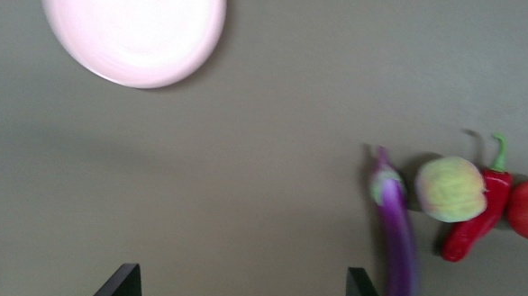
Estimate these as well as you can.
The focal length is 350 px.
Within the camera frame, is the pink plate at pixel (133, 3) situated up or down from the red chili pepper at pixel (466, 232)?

up

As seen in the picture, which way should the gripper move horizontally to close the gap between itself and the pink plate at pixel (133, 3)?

left

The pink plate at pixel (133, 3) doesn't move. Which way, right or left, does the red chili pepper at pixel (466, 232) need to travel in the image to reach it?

left

